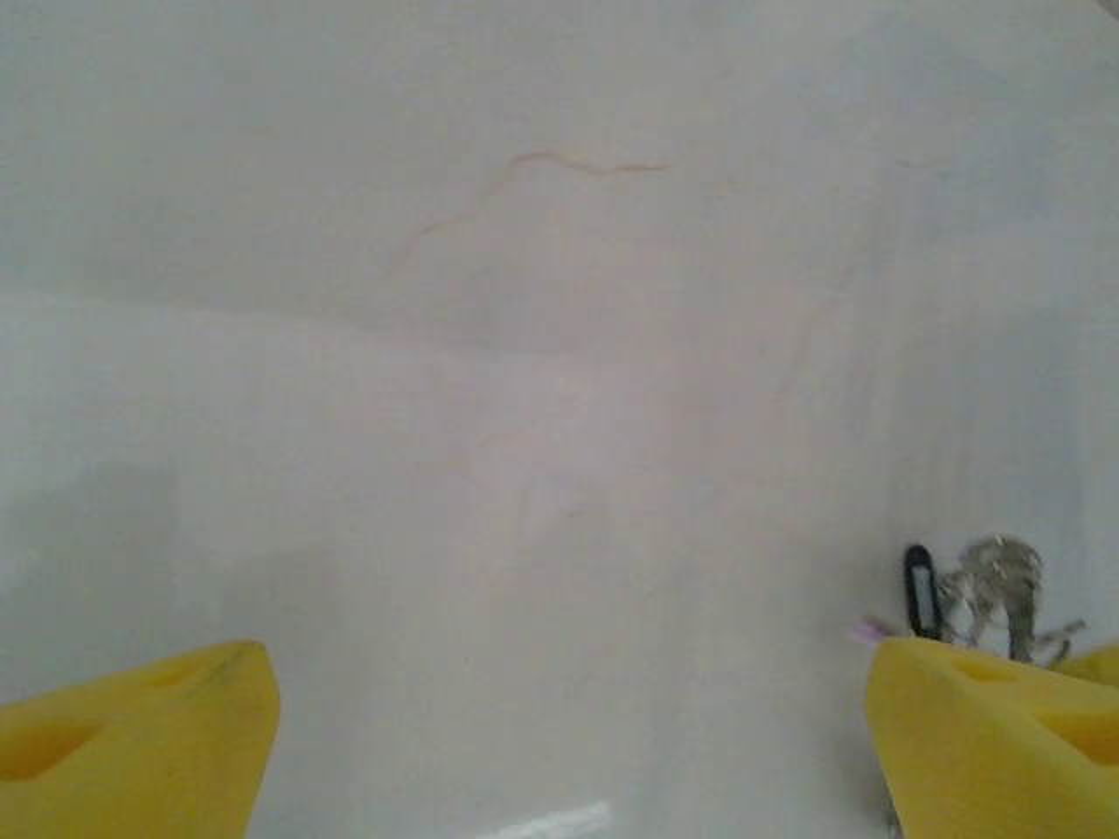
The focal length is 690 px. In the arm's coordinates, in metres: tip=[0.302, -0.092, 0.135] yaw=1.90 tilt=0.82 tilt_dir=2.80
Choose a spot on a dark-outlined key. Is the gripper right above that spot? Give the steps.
Dark-outlined key: at (920, 593)
Going straight down, the gripper lands at: (334, 604)
Error right in the picture ≈ 0.277 m
Error up in the picture ≈ -0.012 m
Picture right, in the arm's axes = (cos(yaw), sin(yaw)) = (cos(1.90), sin(1.90)) = (-0.323, 0.946)
Picture up, in the arm's axes = (-sin(yaw), cos(yaw)) = (-0.946, -0.323)
Move = error right × picture right + error up × picture up = 0.277 × (-0.323, 0.946) + (-0.012) × (-0.946, -0.323) = (-0.078, 0.266) m
Goal = tip + move = (0.302, -0.092) + (-0.078, 0.266) = (0.224, 0.174) m
Length of the move = √((-0.078)² + 0.266²) = 0.277 m
Lined up (within 0.02 m)? 0.277 ≥ 0.02, so no
